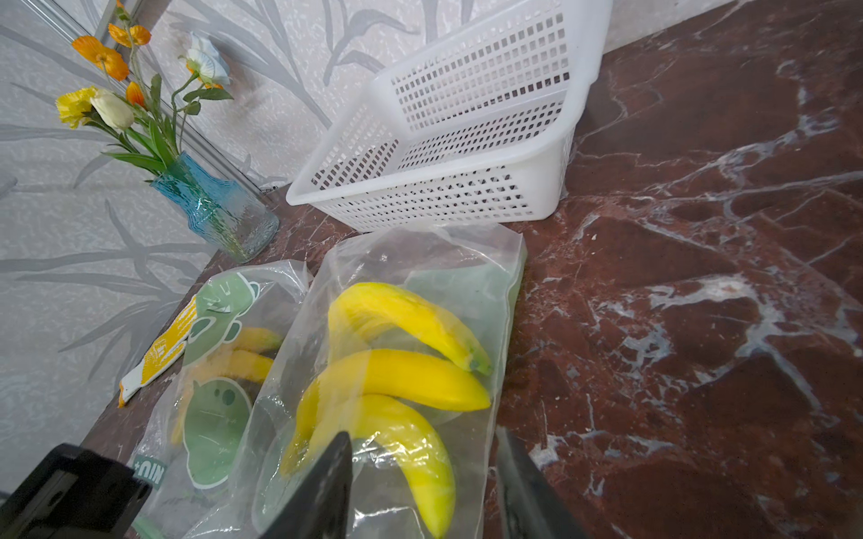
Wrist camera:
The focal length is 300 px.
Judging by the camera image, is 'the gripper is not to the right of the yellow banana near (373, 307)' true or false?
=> false
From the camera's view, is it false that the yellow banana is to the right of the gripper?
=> yes
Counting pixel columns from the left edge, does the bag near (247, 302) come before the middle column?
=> yes
